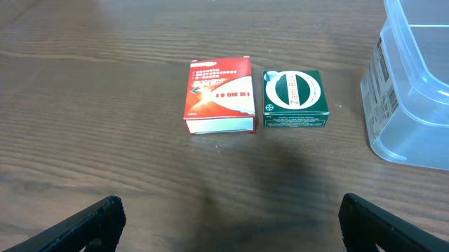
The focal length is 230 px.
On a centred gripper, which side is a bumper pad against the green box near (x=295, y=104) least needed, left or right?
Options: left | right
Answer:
left
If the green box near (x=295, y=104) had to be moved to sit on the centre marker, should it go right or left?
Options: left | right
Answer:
left
